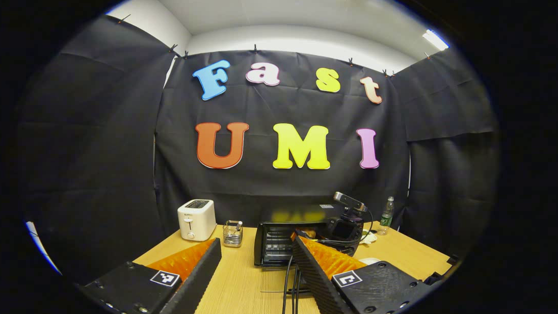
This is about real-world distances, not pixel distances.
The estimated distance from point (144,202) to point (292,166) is 0.848 m.
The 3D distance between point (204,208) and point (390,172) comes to 1.080 m.
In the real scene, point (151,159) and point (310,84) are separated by 1.084 m, point to point.
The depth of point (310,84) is 0.942 m.
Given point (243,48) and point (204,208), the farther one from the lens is point (243,48).
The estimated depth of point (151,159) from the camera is 0.704 m.
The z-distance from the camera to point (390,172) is 0.885 m.
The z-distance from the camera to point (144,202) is 0.623 m.
